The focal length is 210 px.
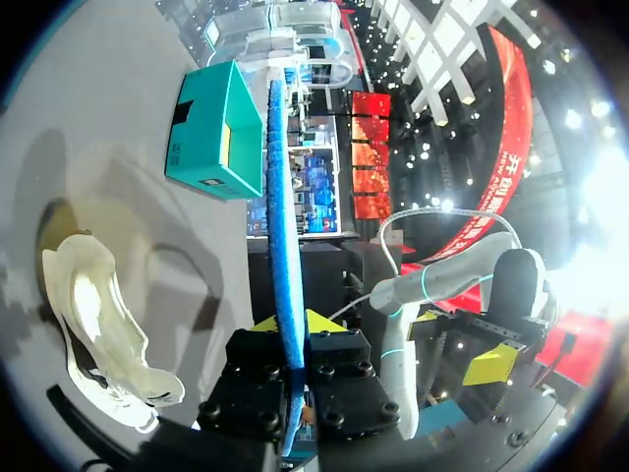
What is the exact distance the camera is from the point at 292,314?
0.06 meters

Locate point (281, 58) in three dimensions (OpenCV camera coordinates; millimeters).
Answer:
(-682, -4776, 4121)

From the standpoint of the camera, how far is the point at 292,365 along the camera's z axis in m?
0.06

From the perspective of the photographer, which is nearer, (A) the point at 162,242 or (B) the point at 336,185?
(A) the point at 162,242

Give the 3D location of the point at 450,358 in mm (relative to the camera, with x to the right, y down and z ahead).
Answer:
(3758, 3243, 3719)

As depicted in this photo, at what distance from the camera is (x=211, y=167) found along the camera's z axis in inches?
14.42

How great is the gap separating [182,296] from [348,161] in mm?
6936

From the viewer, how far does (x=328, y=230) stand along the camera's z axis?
22.254ft

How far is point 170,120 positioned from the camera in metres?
0.35

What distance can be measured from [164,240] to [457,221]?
5733 mm

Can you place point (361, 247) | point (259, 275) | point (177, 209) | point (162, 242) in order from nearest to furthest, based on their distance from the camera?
point (162, 242), point (177, 209), point (259, 275), point (361, 247)

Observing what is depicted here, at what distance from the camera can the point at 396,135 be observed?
6.39m

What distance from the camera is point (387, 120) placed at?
6.36 metres

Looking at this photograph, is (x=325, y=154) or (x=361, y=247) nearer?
(x=361, y=247)

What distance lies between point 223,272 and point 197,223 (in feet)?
0.77

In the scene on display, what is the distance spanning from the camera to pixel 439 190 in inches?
194.59

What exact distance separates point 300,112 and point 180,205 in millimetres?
6317

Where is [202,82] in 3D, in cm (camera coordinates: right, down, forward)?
(-24.9, -36.6, 35.3)

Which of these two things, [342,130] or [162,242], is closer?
[162,242]

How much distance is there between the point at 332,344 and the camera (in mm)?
67

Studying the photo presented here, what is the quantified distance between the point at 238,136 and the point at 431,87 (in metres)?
6.14

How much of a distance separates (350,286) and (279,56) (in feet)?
19.26

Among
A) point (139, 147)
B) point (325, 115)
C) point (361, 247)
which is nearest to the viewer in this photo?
point (139, 147)
